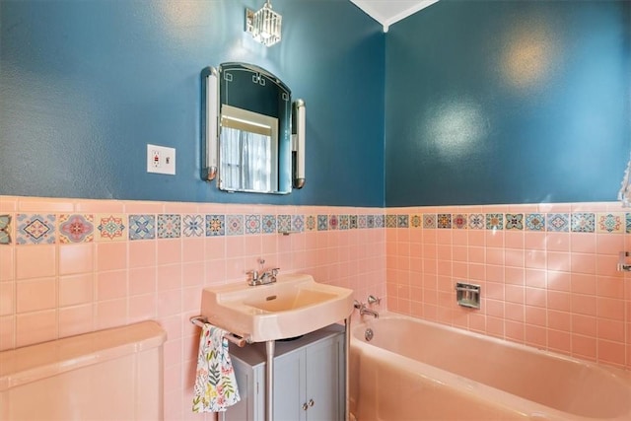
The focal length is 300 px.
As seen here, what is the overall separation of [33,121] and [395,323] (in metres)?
2.11

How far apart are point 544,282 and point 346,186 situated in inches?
46.8

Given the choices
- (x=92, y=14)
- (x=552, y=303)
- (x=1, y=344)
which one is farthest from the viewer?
(x=552, y=303)

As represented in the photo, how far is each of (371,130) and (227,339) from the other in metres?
1.64

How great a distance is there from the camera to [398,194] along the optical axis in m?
2.18

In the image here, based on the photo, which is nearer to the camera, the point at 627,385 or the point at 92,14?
the point at 92,14

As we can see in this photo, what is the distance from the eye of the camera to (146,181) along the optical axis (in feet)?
3.76

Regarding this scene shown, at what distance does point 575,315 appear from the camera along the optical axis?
151 centimetres

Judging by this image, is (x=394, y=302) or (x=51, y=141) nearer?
(x=51, y=141)

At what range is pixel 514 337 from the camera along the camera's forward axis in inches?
66.8

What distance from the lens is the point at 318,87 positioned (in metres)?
1.80

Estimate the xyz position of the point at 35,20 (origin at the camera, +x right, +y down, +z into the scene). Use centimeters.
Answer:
(-86, -58, 94)

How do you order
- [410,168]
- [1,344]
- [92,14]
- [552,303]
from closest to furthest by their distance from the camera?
[1,344] < [92,14] < [552,303] < [410,168]

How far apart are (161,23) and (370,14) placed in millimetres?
1501

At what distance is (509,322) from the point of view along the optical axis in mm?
1709

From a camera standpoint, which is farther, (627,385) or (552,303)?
(552,303)

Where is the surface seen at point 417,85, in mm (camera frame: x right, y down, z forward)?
(697, -855, 2080)

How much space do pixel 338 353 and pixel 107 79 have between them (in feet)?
4.61

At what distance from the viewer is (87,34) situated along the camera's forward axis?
102 centimetres

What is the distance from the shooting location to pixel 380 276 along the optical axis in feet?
7.21

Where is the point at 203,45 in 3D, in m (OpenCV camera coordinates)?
(-0.48, -0.71, 1.31)

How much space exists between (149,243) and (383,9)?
211 centimetres

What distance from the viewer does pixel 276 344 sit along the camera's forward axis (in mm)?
1242
